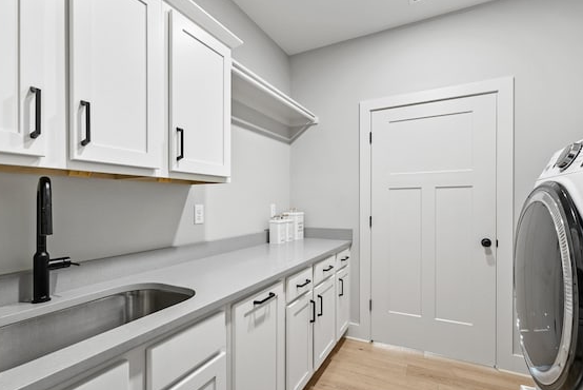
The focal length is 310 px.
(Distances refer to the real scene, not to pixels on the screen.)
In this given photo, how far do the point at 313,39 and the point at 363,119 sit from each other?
878mm

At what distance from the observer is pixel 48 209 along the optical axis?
1029 millimetres

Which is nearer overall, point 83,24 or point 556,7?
point 83,24

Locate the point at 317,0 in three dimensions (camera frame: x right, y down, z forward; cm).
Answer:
(19, -144, 232)

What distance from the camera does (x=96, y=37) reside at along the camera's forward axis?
1061 mm

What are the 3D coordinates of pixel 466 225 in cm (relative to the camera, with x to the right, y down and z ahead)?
(135, 23, 237)

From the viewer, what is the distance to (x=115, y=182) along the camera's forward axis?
1.46 meters

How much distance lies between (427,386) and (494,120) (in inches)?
76.7

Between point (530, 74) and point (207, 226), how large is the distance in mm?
2508

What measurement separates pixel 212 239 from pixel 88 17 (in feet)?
4.49

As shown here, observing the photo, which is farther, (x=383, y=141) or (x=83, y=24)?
(x=383, y=141)

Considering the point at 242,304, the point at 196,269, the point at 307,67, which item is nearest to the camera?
the point at 242,304

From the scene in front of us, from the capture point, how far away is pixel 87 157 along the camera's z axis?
102 cm

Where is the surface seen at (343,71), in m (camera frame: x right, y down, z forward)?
(0.48, -1.14, 2.87)

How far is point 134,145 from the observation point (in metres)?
1.19

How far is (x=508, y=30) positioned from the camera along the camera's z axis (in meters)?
2.29

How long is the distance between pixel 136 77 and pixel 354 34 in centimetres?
217

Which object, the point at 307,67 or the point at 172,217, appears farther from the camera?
the point at 307,67

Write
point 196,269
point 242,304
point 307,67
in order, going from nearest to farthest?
point 242,304 < point 196,269 < point 307,67

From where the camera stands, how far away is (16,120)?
0.85m

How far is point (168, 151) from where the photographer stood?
1349 millimetres

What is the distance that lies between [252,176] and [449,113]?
164 cm

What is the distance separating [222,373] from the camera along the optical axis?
3.68 ft
